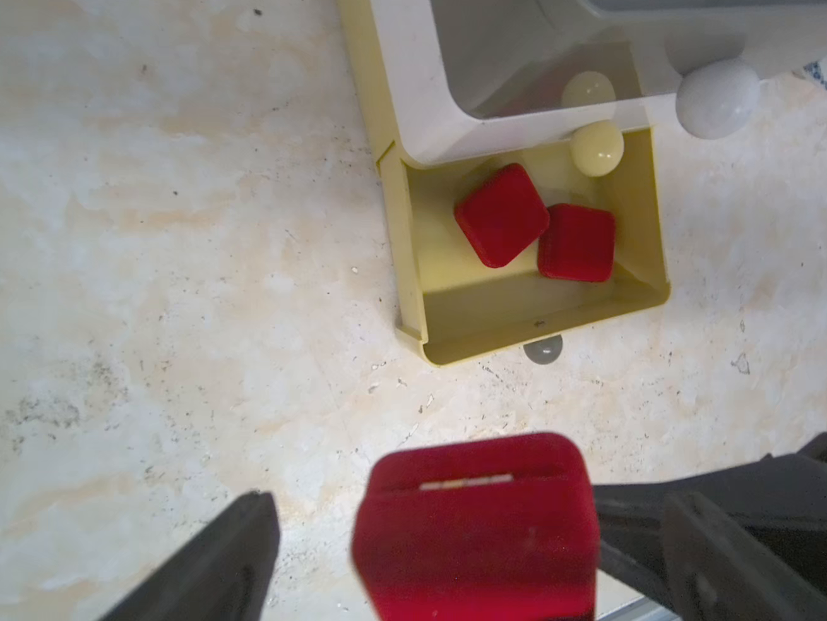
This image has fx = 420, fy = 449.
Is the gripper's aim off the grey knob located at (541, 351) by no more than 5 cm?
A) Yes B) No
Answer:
B)
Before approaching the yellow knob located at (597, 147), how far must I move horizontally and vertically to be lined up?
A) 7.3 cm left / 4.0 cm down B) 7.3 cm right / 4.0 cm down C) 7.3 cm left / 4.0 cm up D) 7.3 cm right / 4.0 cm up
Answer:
D)
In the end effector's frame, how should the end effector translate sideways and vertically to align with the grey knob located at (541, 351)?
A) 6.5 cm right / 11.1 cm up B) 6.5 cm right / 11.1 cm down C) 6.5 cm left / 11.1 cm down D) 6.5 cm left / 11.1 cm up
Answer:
B)
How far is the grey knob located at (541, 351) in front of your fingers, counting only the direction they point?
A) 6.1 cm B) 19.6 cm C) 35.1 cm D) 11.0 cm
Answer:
B)
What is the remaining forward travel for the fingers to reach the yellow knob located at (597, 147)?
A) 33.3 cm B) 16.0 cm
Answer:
B)
